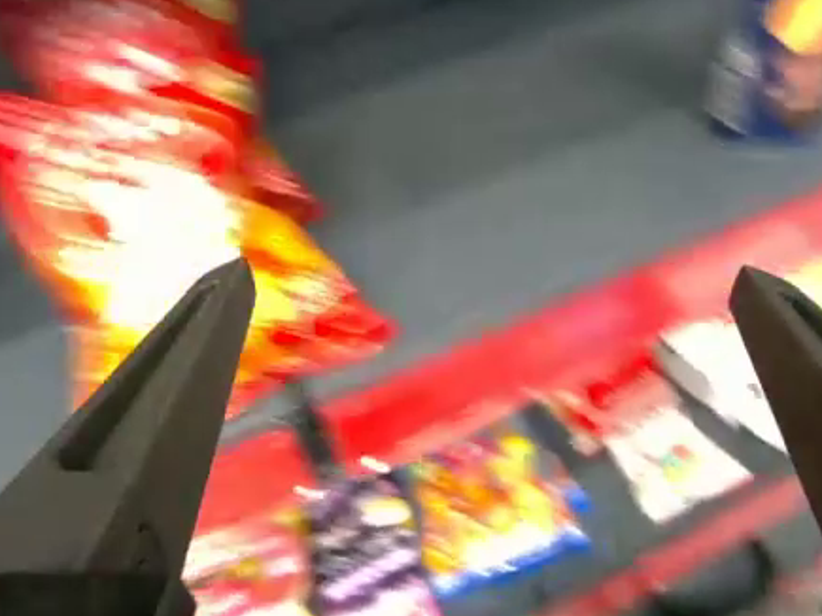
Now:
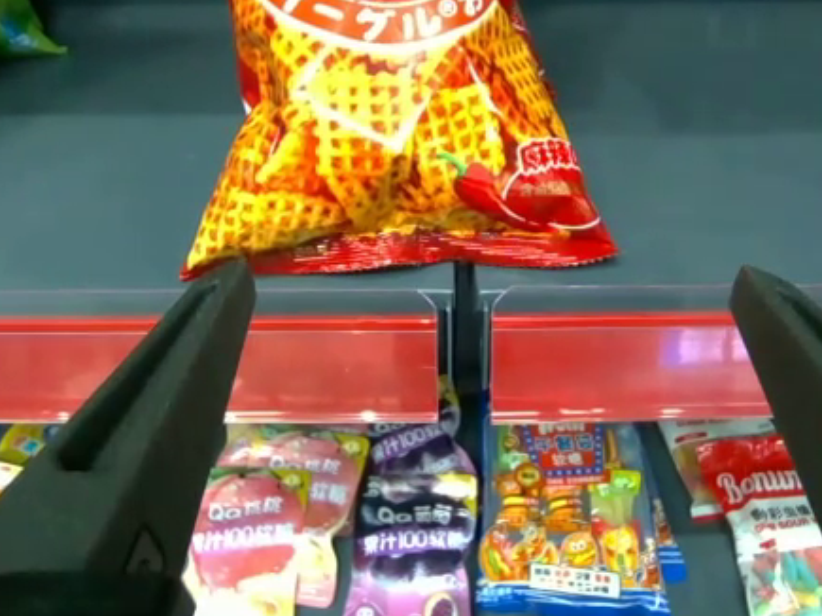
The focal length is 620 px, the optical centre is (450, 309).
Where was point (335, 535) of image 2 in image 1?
[303, 597]
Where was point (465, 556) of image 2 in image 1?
[417, 566]
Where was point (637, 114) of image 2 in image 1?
[392, 203]
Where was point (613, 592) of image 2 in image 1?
[540, 541]
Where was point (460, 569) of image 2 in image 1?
[418, 579]
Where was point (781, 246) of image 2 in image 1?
[509, 282]
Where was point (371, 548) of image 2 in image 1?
[337, 595]
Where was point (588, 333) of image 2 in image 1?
[399, 399]
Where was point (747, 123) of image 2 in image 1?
[471, 183]
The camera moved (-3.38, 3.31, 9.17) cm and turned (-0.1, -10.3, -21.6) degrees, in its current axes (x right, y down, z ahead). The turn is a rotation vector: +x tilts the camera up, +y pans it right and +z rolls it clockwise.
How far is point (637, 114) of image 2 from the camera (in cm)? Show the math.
Same point in image 1: (392, 203)
Lens distortion: small
With the camera's turn undone = (392, 203) rotated by (0.1, 10.3, 21.6) degrees = (545, 208)
Shift in y = 208 - 114 = 94 px
Pixels from centre = 208 - 309 = -101 px
Depth = (focal length * move down - pixels from centre * move ahead) / shift = (620 * 3.31 - (-101) * 9.17) / 94 = (2052.2 - (-926.17)) / 94 = 2978.37 / 94 = 31.7 cm
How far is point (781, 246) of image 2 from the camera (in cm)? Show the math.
Same point in image 1: (509, 282)
Lens distortion: small
With the camera's turn undone = (509, 282) rotated by (0.1, 10.3, 21.6) degrees = (628, 326)
Shift in x = 628 - 781 = -153 px
Pixels from centre = 628 - 450 = 178 px
Depth = (focal length * move right - pixels from centre * move ahead) / shift = (620 * (-3.38) - 178 * 9.17) / (-153) = (-2095.6 - 1632.26) / (-153) = -3727.86 / (-153) = 24.4 cm
